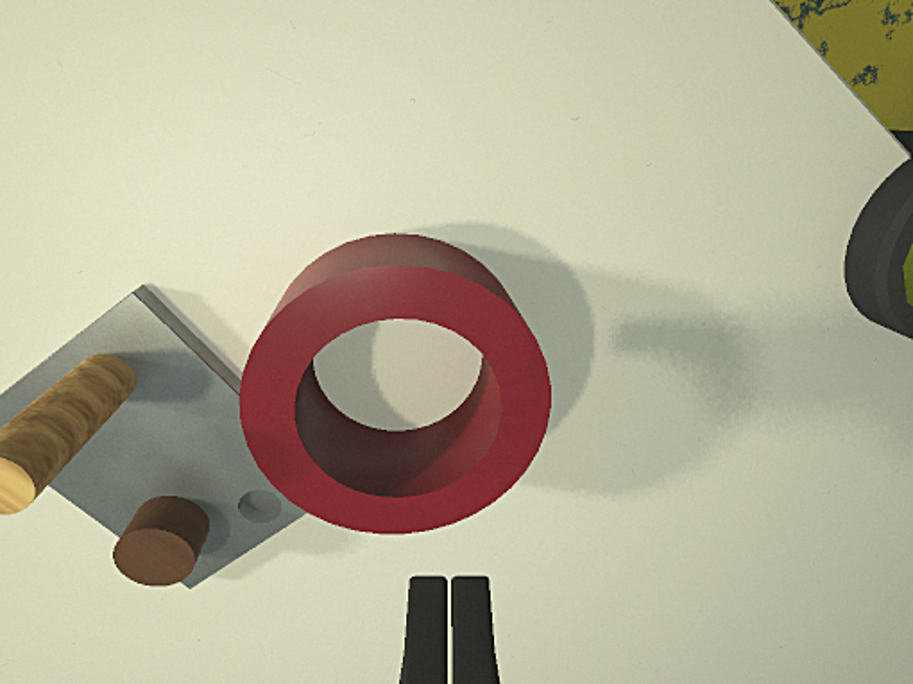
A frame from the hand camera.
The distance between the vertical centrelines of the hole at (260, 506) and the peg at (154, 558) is 4 cm.
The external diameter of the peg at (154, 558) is 3 cm.
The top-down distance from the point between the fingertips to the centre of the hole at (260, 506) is 11 cm.
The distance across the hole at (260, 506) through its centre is 2 cm.
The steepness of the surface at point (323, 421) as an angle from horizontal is 90 degrees.
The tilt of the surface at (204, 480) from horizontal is 0 degrees.
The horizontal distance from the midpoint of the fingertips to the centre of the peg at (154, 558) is 15 cm.
